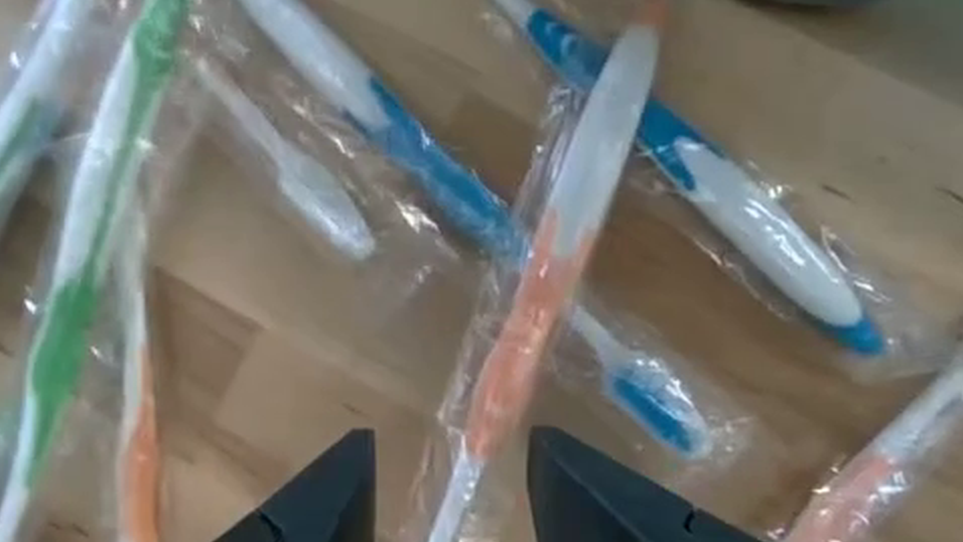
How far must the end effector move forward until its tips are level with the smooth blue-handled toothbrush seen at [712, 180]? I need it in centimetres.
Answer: 6.6 centimetres
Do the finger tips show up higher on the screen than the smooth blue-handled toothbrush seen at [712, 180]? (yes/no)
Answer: no
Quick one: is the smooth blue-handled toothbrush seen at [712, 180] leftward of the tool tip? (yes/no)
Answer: no
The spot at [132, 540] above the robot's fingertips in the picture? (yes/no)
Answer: no
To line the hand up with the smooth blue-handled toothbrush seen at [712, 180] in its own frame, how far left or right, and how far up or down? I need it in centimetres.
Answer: right: 6.5 centimetres and up: 3.6 centimetres
